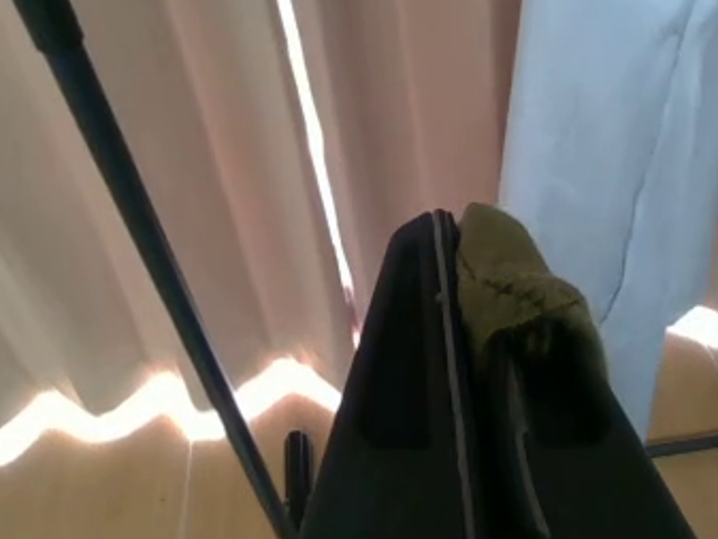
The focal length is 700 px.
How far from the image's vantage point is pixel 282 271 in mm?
823

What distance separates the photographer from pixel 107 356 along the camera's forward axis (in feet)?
3.220

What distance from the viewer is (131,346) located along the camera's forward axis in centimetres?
99.2

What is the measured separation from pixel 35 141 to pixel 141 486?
1.727 ft

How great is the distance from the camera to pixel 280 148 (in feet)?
2.277

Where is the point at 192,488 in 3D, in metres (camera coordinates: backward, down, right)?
(-0.986, 0.309, -0.231)

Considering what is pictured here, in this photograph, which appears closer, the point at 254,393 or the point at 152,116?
the point at 152,116

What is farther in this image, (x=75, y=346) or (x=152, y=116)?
(x=75, y=346)

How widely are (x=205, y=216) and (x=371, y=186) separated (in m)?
0.191

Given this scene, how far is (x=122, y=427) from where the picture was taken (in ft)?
3.511

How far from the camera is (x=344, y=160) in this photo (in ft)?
2.360

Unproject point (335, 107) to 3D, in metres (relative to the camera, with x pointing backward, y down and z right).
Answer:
(-0.678, -0.160, -0.021)

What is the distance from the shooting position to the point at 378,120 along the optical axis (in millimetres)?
699

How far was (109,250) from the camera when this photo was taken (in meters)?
0.845

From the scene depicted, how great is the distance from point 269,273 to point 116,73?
0.285 meters

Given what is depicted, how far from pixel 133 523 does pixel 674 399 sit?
0.771 metres

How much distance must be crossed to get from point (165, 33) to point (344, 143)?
0.196 m

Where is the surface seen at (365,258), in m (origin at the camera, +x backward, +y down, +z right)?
(-0.819, -0.014, 0.010)

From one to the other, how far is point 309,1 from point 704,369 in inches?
29.52

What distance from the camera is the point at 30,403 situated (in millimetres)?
1058
